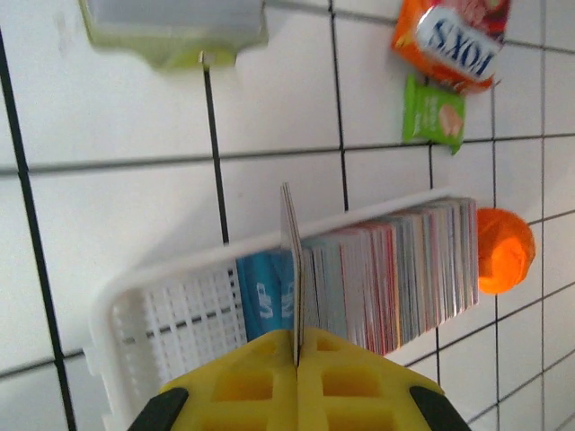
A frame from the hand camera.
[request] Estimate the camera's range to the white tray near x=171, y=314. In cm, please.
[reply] 21.2 cm
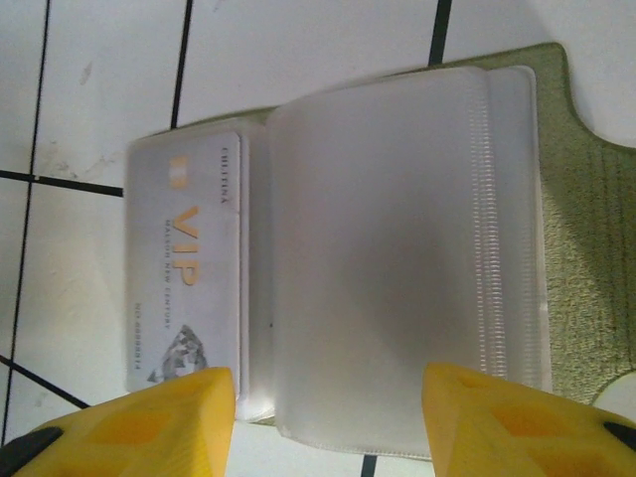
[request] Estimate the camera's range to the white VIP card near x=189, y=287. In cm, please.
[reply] 13.4 cm
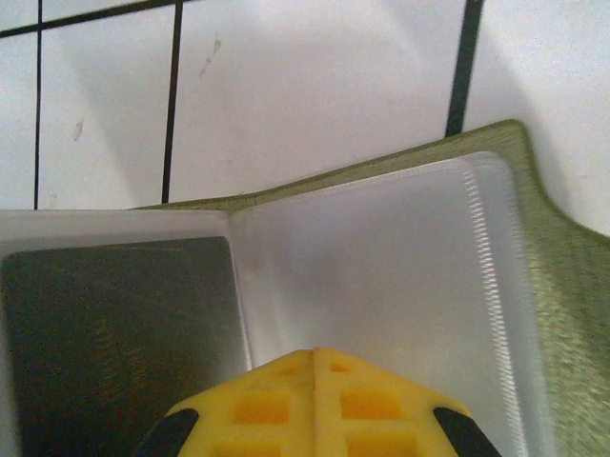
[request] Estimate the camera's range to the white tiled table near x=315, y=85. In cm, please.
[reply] 10.6 cm
